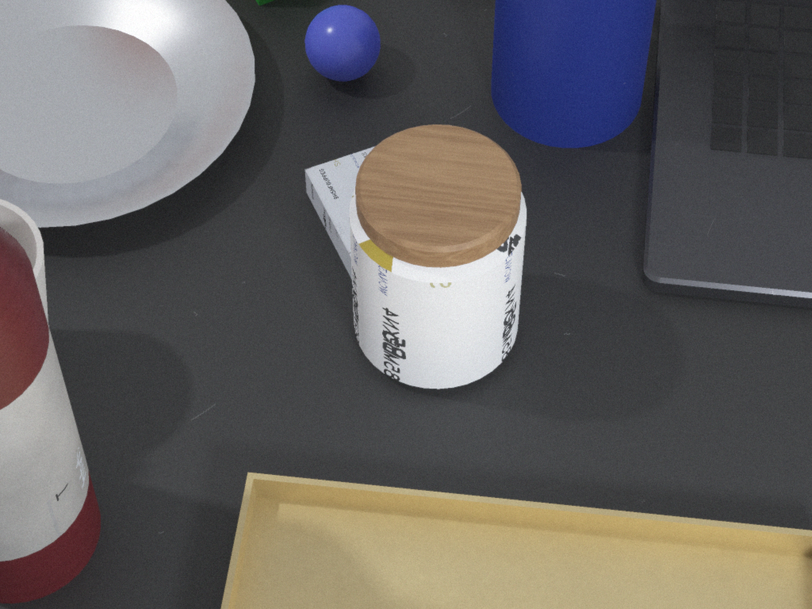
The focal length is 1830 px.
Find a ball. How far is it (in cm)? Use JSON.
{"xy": [342, 43], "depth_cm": 98.3}
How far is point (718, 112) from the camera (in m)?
0.98
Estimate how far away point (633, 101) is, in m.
0.98
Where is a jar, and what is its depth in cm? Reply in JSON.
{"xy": [437, 255], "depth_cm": 80.8}
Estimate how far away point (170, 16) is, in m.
1.03
